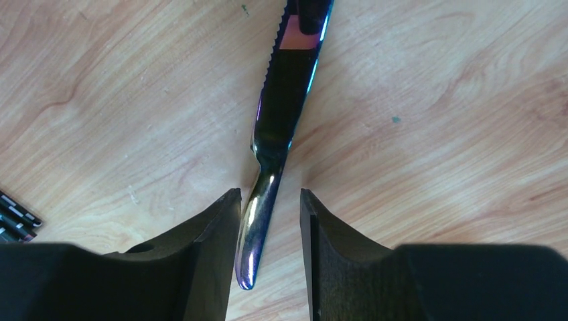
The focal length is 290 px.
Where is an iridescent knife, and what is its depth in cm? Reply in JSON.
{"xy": [299, 41], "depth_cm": 11.7}
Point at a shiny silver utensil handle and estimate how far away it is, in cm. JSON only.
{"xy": [255, 221], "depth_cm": 16.1}
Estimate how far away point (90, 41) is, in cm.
12.6
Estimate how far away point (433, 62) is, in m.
0.120
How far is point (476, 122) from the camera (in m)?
0.131
